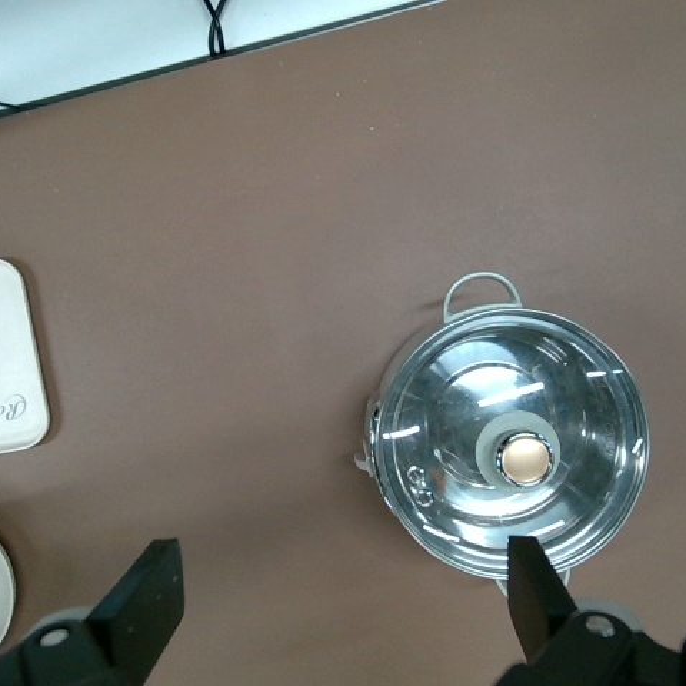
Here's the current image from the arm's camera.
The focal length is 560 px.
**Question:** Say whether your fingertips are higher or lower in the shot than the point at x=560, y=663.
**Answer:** higher

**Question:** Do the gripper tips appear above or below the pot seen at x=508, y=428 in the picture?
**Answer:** below

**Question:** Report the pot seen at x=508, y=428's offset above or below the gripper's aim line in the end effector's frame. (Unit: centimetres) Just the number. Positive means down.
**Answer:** 4.1

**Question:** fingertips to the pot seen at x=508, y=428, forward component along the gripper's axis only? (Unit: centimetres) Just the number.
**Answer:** 28.3

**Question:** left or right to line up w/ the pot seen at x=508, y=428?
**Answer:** right

